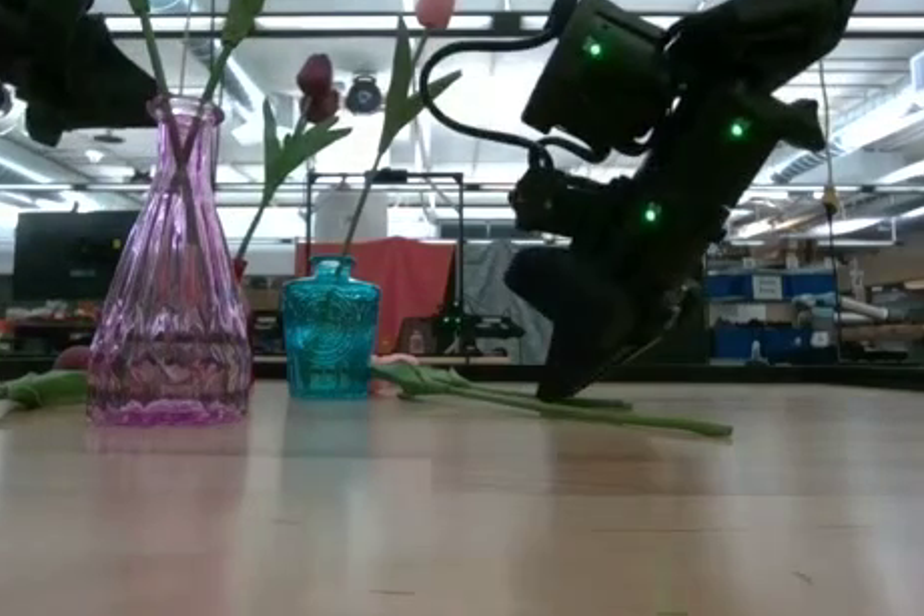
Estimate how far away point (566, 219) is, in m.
0.378
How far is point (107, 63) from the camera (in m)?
0.484
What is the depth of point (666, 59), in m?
0.344
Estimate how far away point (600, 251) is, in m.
0.376
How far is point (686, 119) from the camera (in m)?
0.346
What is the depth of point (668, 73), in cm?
33.9
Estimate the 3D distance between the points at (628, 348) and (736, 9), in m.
0.181
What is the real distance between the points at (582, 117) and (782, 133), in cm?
10.3
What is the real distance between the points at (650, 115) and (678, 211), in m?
0.053
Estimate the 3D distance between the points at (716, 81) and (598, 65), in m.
0.086
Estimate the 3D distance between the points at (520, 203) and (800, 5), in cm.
17.3
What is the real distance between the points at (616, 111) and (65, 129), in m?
0.435
